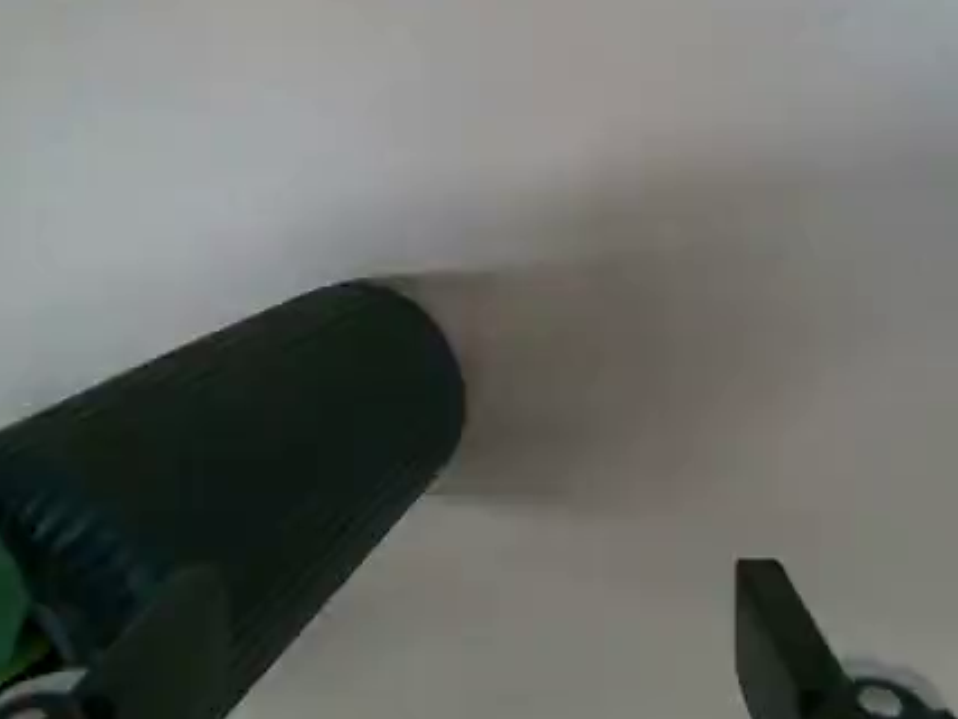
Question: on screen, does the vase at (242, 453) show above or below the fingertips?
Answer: above

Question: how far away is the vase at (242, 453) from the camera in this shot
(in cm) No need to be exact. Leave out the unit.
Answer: 24

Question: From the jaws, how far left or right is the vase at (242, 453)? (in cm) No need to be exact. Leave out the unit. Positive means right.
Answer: -7

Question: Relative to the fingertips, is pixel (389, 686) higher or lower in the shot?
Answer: lower

